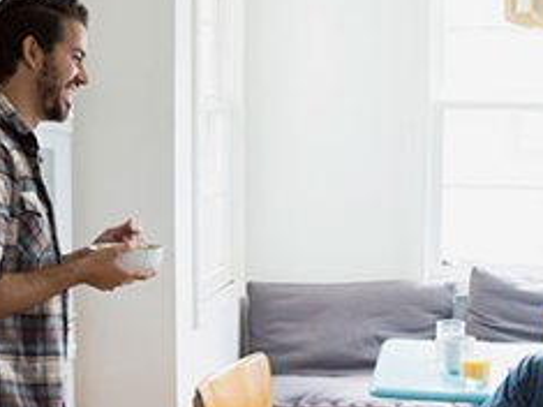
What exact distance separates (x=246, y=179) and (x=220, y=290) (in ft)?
1.92

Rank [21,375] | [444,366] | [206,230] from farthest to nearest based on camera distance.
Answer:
[206,230] > [444,366] > [21,375]

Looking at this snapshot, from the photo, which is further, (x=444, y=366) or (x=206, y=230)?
(x=206, y=230)

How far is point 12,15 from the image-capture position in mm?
2874

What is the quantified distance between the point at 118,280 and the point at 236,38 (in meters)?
2.41

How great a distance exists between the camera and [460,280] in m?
5.28

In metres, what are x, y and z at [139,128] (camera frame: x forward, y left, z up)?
(4.00, 0.36, 0.20)

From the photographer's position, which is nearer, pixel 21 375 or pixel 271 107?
pixel 21 375

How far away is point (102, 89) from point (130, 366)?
77cm

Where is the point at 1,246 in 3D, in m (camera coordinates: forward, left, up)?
(2.69, 0.50, -0.08)

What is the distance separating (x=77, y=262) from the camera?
9.05 feet

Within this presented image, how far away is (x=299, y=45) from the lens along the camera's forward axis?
5226mm

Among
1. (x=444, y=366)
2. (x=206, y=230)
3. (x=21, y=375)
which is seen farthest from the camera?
(x=206, y=230)

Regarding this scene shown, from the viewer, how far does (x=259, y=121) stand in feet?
17.3

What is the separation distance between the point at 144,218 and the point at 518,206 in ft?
5.96

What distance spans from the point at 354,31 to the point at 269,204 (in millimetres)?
702

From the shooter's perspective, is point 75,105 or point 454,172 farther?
point 454,172

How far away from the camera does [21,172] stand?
2797 mm

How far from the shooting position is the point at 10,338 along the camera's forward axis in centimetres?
280

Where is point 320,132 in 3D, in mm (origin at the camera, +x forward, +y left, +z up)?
(5261, -178, 256)

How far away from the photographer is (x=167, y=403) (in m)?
4.04

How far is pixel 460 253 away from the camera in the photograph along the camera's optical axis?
536 centimetres

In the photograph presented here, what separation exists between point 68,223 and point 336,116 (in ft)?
5.32
